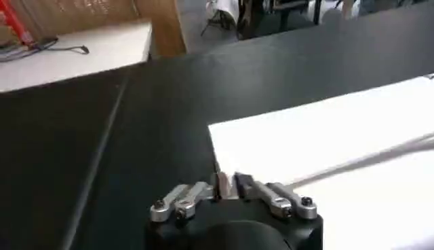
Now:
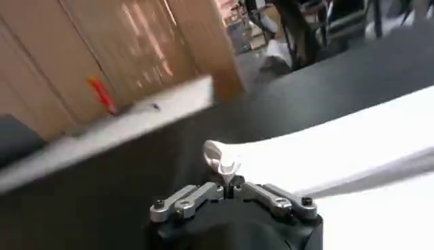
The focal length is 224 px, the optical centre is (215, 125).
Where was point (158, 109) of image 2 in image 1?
[87, 51]
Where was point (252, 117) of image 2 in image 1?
[182, 80]
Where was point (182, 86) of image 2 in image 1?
[118, 28]
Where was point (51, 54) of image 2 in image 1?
out of view
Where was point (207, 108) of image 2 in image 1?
[141, 62]
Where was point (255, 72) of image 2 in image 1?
[202, 24]
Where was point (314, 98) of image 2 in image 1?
[237, 72]
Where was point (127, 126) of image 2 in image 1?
[49, 65]
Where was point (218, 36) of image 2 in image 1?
out of view
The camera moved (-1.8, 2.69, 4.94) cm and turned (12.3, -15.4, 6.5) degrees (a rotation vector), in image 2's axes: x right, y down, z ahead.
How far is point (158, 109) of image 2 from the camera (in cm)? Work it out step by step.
Match in image 1: (87, 51)
Lens distortion: small
Corrected for the turn = (87, 51) rotated by (-12.3, 15.4, -6.5) degrees = (157, 116)
Shift in y = 116 - 109 = 7 px, too small to triangulate
Estimated depth ≈ 92.9 cm
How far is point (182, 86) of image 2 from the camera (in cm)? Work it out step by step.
Match in image 1: (118, 28)
Lens distortion: small
Corrected for the turn = (118, 28) rotated by (-12.3, 15.4, -6.5) degrees = (181, 93)
Shift in y = 93 - 86 = 7 px, too small to triangulate
Estimated depth ≈ 117.6 cm
